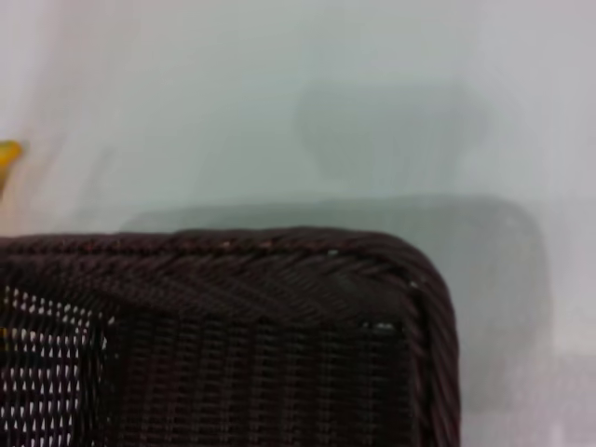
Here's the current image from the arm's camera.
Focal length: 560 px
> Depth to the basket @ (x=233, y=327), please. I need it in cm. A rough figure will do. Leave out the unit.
36
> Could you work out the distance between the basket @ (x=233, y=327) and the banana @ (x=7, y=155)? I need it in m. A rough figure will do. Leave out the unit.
0.23
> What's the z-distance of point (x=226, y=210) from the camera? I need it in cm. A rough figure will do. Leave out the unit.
39
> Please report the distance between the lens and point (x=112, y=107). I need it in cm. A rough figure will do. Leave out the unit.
43
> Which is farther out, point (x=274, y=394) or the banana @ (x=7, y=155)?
banana @ (x=7, y=155)
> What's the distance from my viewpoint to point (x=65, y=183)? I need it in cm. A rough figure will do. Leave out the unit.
44
